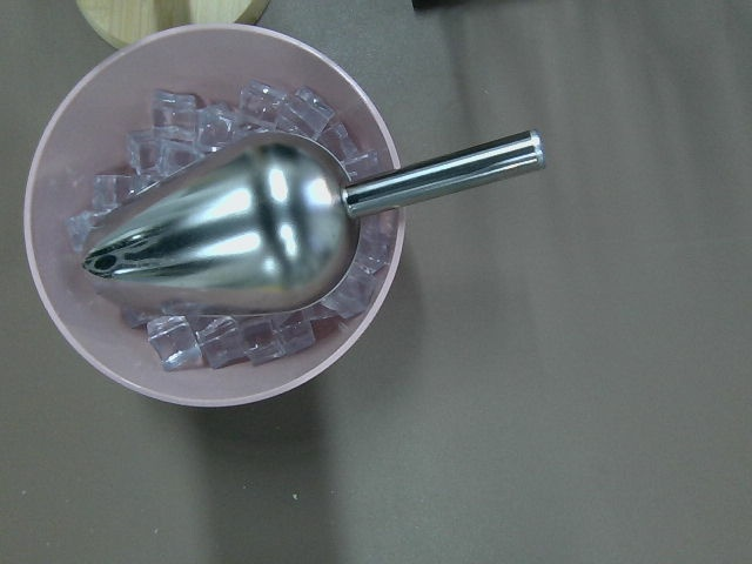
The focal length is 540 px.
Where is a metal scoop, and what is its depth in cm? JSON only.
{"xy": [236, 229], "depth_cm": 26.7}
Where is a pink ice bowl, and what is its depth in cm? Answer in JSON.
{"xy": [71, 306], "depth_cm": 29.3}
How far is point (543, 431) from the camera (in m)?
0.362
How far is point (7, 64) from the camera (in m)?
0.391
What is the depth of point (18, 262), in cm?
38.4
